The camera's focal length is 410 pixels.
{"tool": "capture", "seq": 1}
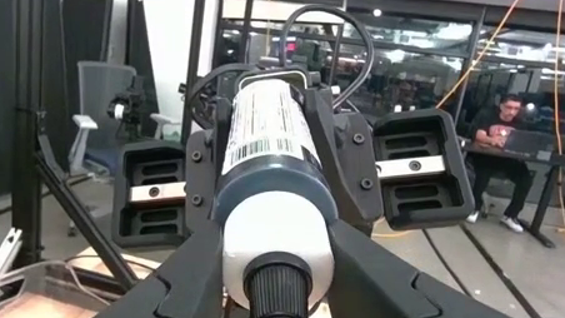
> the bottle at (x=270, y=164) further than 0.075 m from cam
yes
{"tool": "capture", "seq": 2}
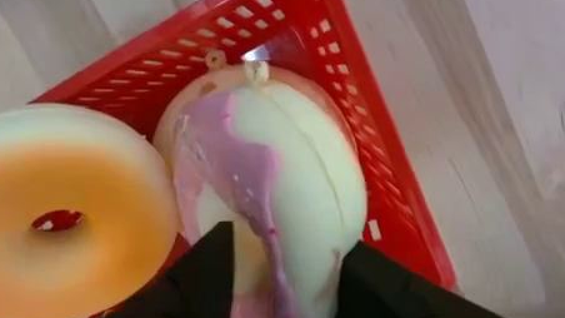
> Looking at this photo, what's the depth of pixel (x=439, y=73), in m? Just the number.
0.17
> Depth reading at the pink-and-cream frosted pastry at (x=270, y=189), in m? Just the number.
0.08
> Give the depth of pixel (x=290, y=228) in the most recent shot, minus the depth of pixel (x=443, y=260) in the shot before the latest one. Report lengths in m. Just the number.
-3.13
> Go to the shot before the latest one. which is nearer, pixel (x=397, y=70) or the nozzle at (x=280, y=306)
nozzle at (x=280, y=306)
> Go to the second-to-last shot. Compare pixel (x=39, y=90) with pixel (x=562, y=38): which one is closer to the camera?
pixel (x=39, y=90)
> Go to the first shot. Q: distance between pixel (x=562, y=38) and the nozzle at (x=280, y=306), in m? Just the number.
5.03
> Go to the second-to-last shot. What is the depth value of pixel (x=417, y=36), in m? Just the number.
4.39
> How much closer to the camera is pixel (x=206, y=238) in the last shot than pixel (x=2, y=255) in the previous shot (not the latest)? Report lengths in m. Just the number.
0.48
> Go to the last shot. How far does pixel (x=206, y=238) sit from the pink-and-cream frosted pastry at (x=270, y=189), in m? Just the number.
0.02
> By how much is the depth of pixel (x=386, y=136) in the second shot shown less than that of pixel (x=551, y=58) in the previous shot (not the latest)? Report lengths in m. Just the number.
4.07
